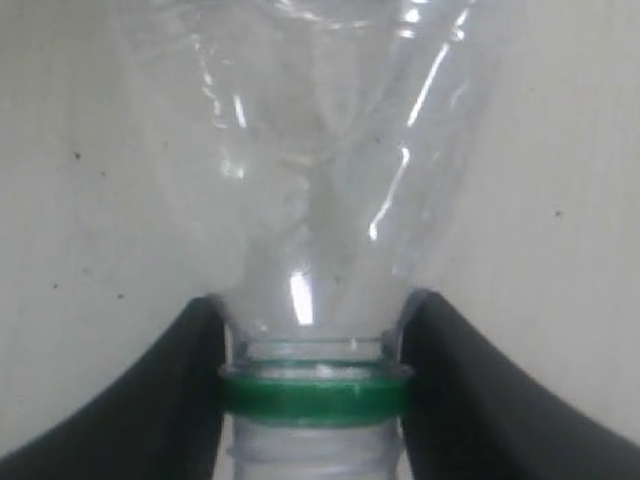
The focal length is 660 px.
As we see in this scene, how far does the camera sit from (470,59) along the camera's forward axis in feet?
0.471

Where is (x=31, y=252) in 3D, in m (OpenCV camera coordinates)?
(-0.065, 0.003, 0.148)

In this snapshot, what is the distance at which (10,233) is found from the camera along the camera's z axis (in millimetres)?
148

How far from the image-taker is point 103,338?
0.147m

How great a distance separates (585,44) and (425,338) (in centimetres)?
7.9

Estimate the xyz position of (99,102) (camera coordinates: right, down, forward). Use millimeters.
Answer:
(-50, -31, 149)

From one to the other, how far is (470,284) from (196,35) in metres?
0.080

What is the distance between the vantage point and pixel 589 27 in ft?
0.469

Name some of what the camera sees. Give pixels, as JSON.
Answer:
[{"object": "green ring", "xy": [314, 392]}]

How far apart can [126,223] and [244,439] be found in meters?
0.062

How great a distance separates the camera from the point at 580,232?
0.143m

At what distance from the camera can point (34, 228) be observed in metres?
0.148

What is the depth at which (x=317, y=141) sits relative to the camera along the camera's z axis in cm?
13.8

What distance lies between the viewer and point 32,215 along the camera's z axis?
0.487 ft

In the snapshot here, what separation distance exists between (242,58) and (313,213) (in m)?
0.037
